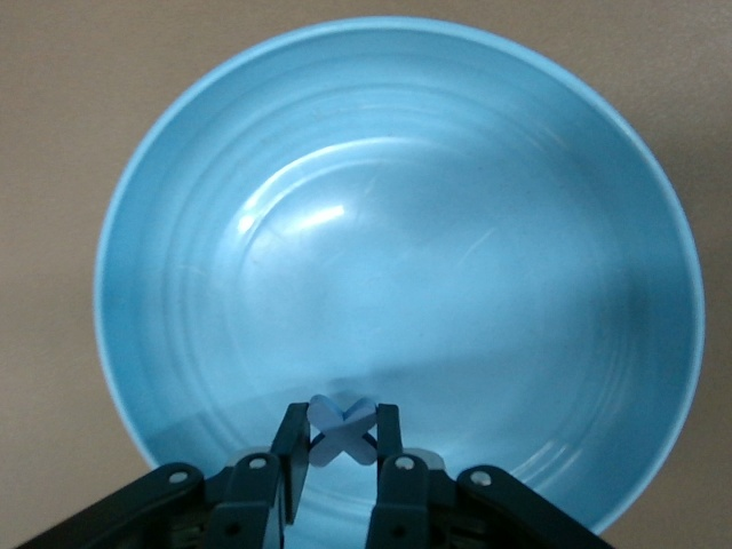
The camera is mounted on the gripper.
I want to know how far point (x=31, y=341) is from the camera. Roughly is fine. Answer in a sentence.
The estimated depth of point (x=31, y=341) from the camera is 0.19 m.
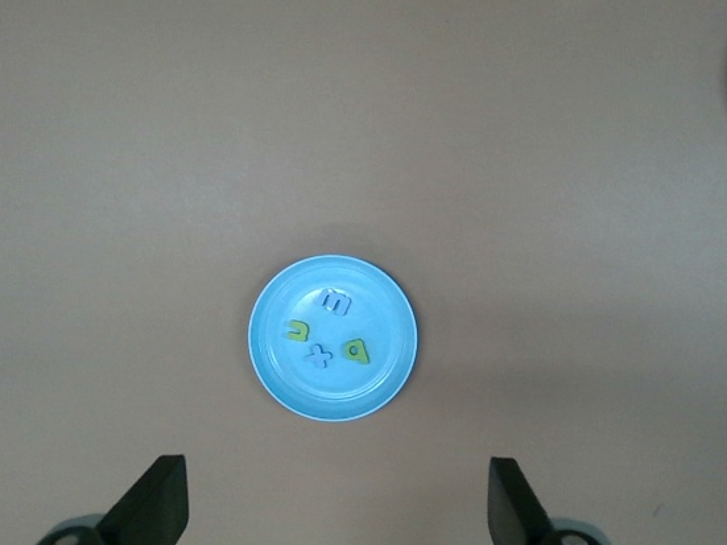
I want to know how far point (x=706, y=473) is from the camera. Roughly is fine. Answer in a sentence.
The estimated depth of point (x=706, y=473) from the camera is 0.62 m.
